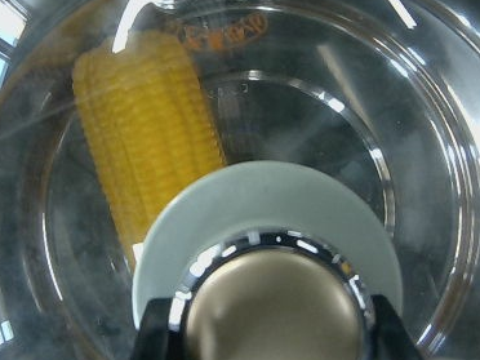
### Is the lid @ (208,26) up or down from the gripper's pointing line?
Up.

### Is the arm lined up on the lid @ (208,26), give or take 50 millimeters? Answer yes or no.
No.

